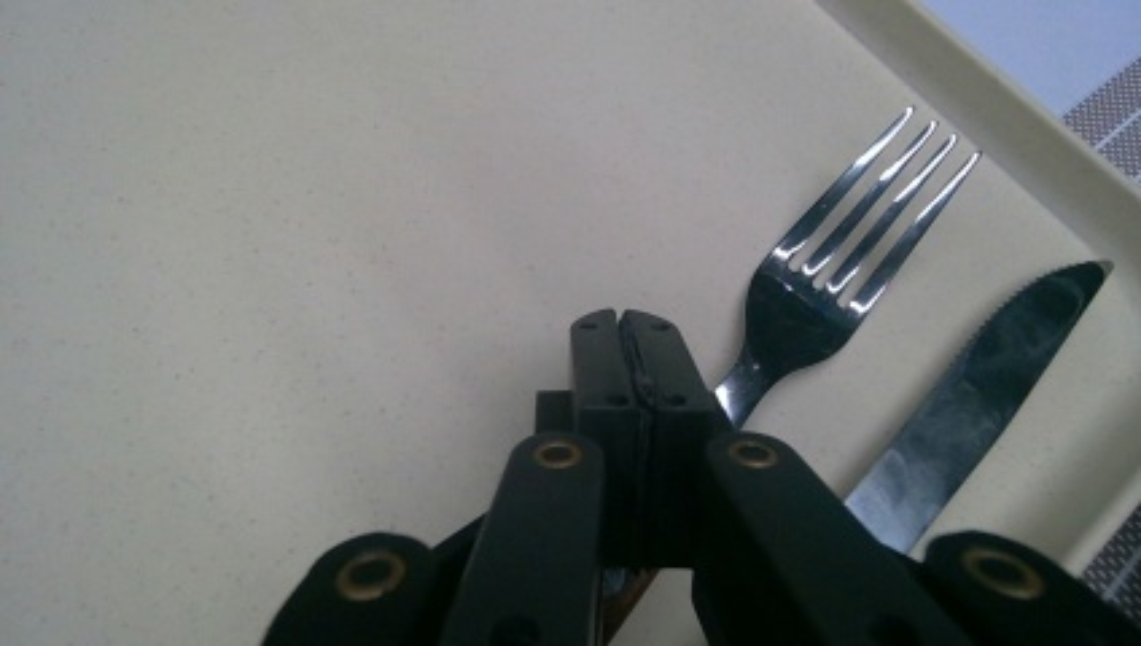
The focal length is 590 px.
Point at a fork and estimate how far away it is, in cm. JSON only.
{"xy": [803, 316], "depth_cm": 12.4}
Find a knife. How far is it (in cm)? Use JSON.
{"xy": [924, 464], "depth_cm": 10.8}
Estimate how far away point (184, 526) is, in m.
0.096
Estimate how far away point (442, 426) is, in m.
0.107
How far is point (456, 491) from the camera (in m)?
0.103
